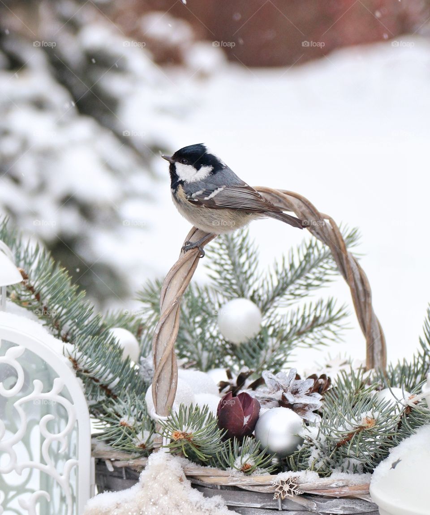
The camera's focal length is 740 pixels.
Give the depth of the spruce branch near <291, 334> relative to the camera. (Unit: centimeters) Answer in a sentence.
Its depth is about 71.1 centimeters.
i need the depth for the small bird near <216, 194>
(Unit: centimeters) Answer in a sentence.
The camera is 54.7 centimeters from the small bird near <216, 194>.
How far away from the viewer does the basket rim near <242, 480> sit (centimeters)? Tell me briefly.
Roughly 48.8 centimeters from the viewpoint.
How far is the white bauble near <279, 432> from where the picture was taken (centimeters)? Tell me briefly.
51.0 centimeters, roughly.
